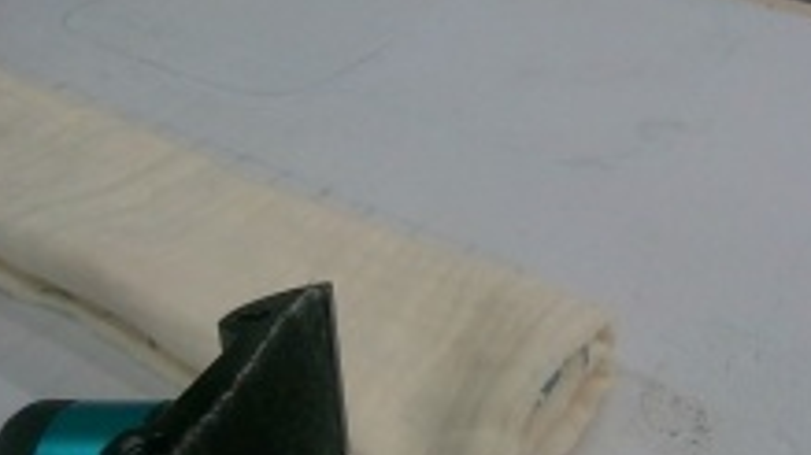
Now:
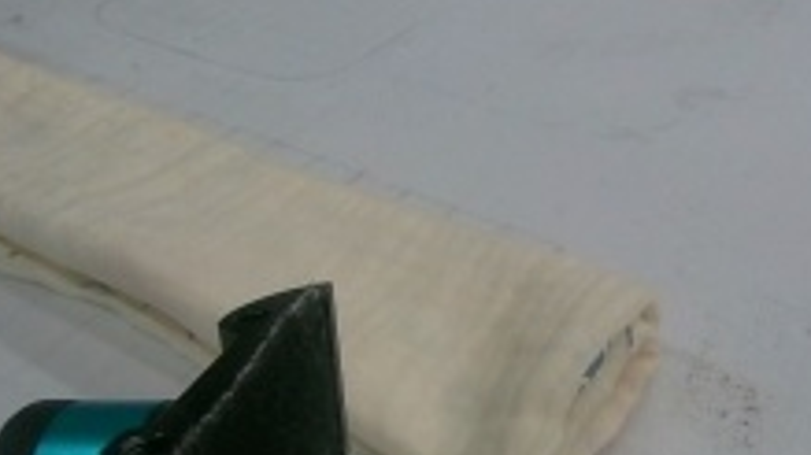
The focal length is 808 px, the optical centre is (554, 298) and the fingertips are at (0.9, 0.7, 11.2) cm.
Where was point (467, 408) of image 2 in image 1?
[426, 421]
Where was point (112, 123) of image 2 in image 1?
[79, 131]
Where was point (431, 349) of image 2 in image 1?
[392, 363]
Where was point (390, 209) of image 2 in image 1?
[356, 225]
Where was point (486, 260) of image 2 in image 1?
[449, 279]
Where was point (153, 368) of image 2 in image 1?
[113, 375]
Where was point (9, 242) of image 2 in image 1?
out of view
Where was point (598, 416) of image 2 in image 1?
[553, 432]
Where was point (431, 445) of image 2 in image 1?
out of view
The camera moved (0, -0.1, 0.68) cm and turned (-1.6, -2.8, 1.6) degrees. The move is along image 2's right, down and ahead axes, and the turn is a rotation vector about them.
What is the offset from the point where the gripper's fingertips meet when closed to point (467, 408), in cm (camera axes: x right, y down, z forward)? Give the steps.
Same point in image 1: (426, 421)
Lens distortion: small
With the camera's turn undone = (426, 421) rotated by (1.6, 2.8, -1.6) degrees = (470, 400)
Parallax in y = 400 - 408 = -8 px, too small to triangulate
Estimated depth ~ 17.7 cm
Right of the camera = (x - centre x) * depth / focal length = (467 - 554) * 17.7 / 808 = -1.9 cm
Down from the camera = (y - centre y) * depth / focal length = (408 - 298) * 17.7 / 808 = 2.4 cm
Offset = (right, down, depth) - fingertips = (-1.9, 2.4, 17.7) - (0.9, 0.7, 11.2) = (-2.8, 1.7, 6.5) cm
Would closing now pinch that exact spot? no
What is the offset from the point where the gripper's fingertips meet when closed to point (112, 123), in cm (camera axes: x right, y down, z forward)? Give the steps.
Same point in image 1: (79, 131)
Lens distortion: small, but the parallax is too slight for a reliable depth
Estimated depth ~ 26.4 cm
Right of the camera ~ -14.6 cm
Down from the camera ~ -5.8 cm
Offset = (right, down, depth) - fingertips = (-14.6, -5.8, 26.4) - (0.9, 0.7, 11.2) = (-15.5, -6.5, 15.2) cm
Would closing now pinch that exact spot? no
